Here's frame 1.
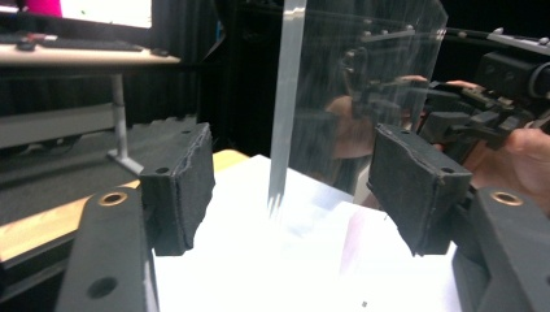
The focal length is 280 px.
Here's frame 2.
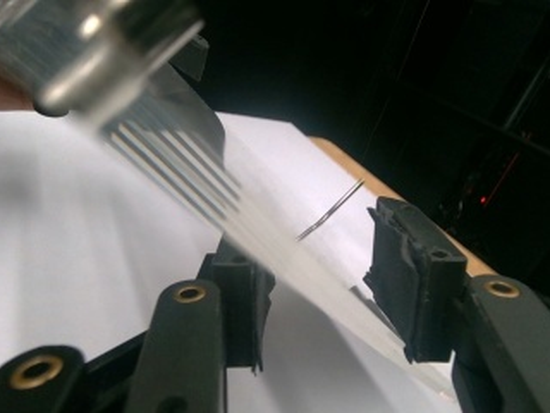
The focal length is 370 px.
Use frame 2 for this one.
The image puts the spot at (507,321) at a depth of 6 cm.
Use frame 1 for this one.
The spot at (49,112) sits 151 cm from the camera.
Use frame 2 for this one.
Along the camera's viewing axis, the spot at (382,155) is 170 cm out.
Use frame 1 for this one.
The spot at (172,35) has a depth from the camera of 233 cm.
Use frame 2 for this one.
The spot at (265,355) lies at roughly 24 cm from the camera.
